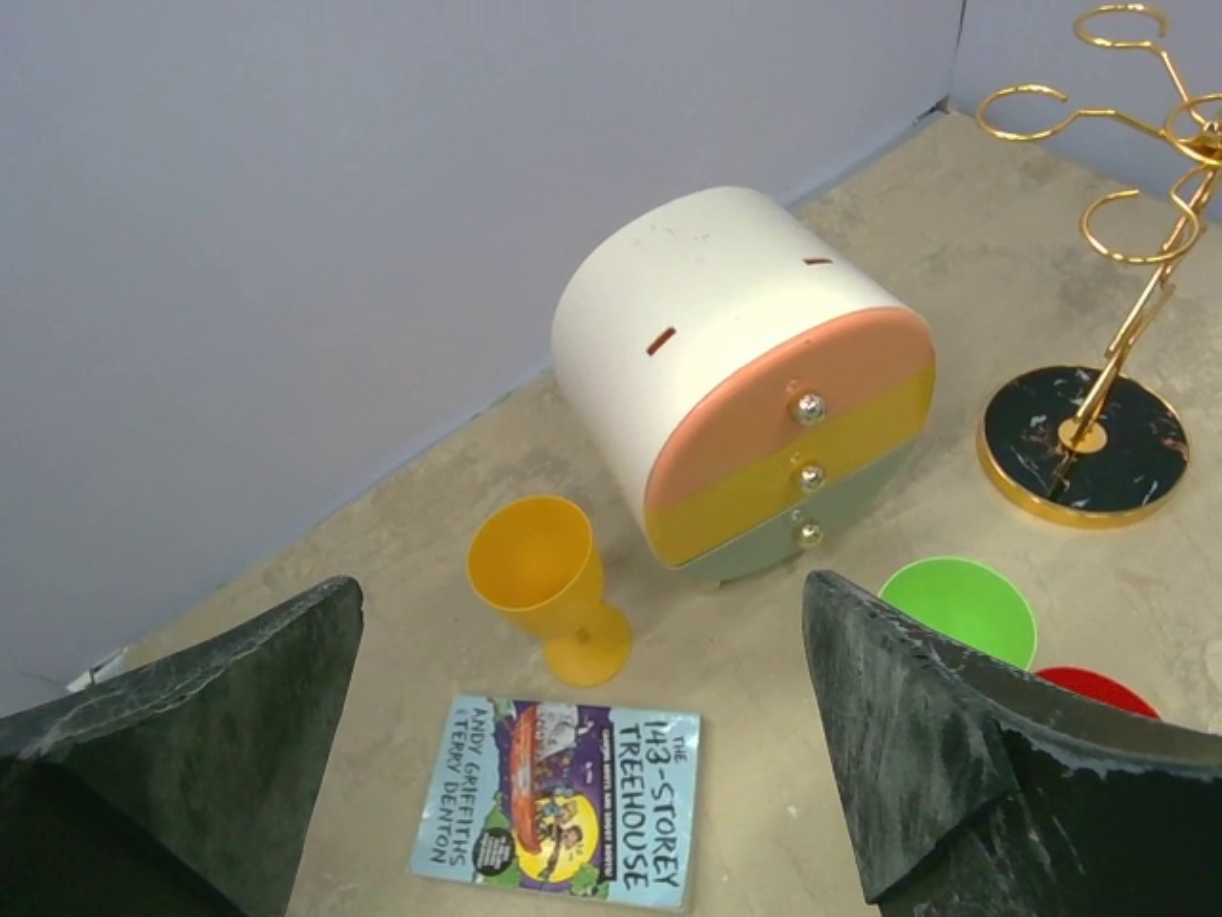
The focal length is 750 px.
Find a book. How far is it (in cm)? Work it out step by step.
Location: (554, 797)
Endpoints: (429, 782), (693, 813)
Apparent size = √((693 − 429)² + (813 − 782)²) = 266 px
Physical size ≈ 19.9 cm
Depth = focal length × physical size / apparent size = 750 × 19.9 / 266 = 56.1 cm
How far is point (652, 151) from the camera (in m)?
0.730
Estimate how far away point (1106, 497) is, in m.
0.578
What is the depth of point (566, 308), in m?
0.536
